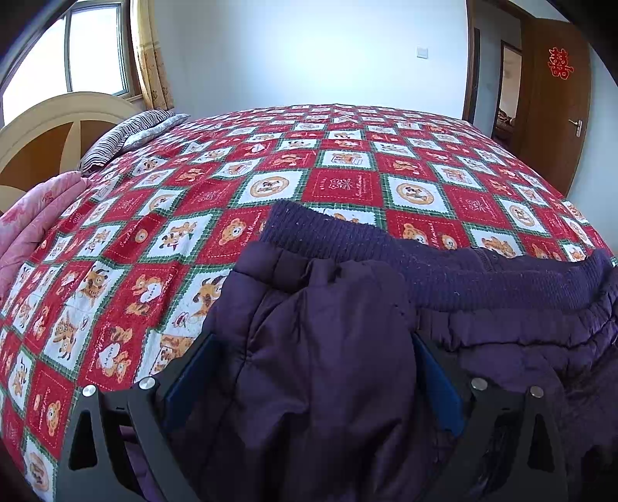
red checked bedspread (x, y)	(270, 174)
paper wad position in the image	not found
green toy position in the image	green toy not found
